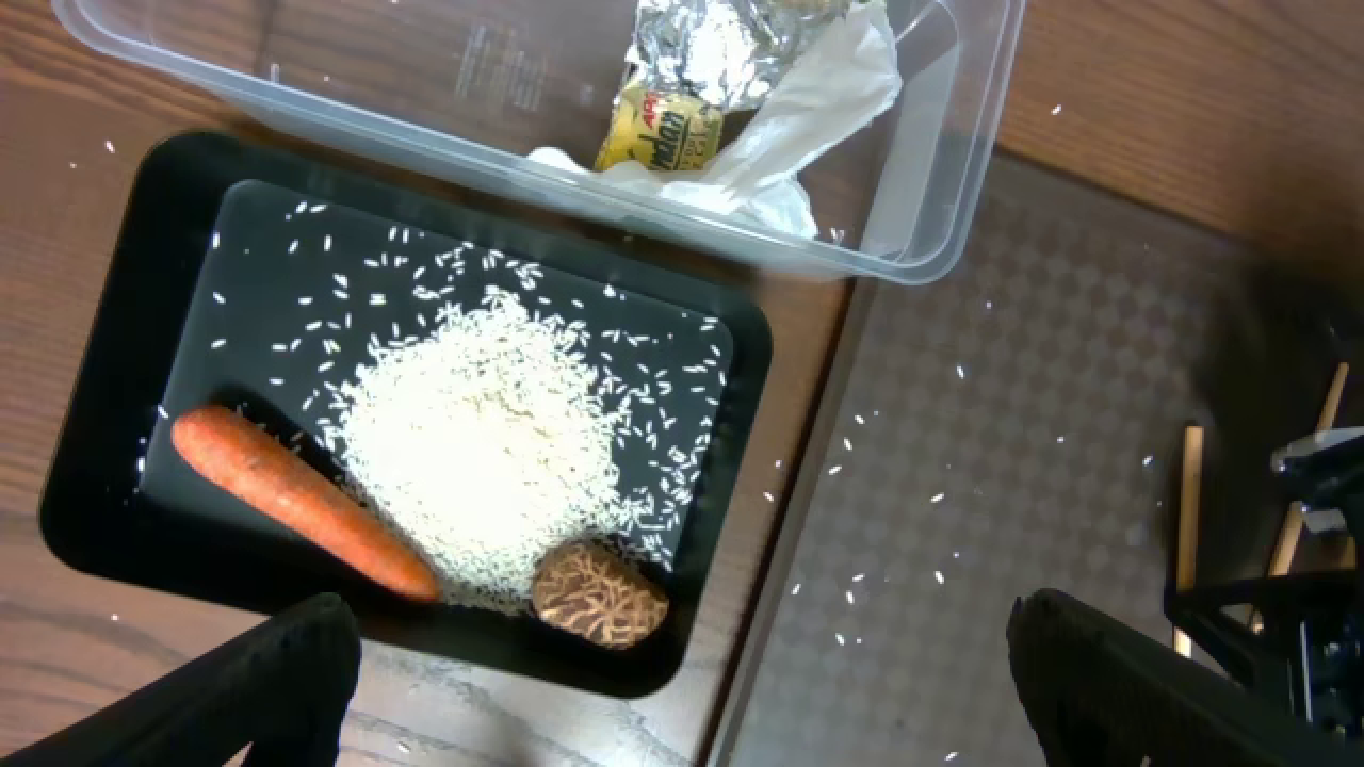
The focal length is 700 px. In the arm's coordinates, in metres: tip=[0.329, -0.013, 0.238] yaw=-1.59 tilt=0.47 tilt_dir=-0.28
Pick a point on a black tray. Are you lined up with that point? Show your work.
Black tray: at (143, 525)
Where the gripper would land: (619, 451)
Offset right in the image ~ -0.219 m
Offset up in the image ~ -0.034 m
Image right, in the arm's axes = (cos(yaw), sin(yaw)) = (cos(-1.59), sin(-1.59)) = (-0.019, -1.000)
Image up, in the arm's axes = (-sin(yaw), cos(yaw)) = (1.000, -0.019)
Move = offset right * image right + offset up * image up = -0.219 * (-0.019, -1.000) + (-0.034) * (1.000, -0.019) = (-0.030, 0.220) m
Goal = tip + move = (0.329, -0.013) + (-0.030, 0.220) = (0.299, 0.207) m
Distance to move = sqrt((-0.030)**2 + 0.220**2) = 0.222 m
Lined up (within 0.02 m)? 0.222 >= 0.02, so no
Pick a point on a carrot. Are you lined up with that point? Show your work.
Carrot: at (239, 459)
Where the gripper would land: (619, 451)
Offset right in the image ~ -0.165 m
Offset up in the image ~ -0.001 m
Image right, in the arm's axes = (cos(yaw), sin(yaw)) = (cos(-1.59), sin(-1.59)) = (-0.019, -1.000)
Image up, in the arm's axes = (-sin(yaw), cos(yaw)) = (1.000, -0.019)
Move = offset right * image right + offset up * image up = -0.165 * (-0.019, -1.000) + (-0.001) * (1.000, -0.019) = (0.002, 0.165) m
Goal = tip + move = (0.329, -0.013) + (0.002, 0.165) = (0.331, 0.152) m
Distance to move = sqrt(0.002**2 + 0.165**2) = 0.165 m
Lined up (within 0.02 m)? 0.165 >= 0.02, so no
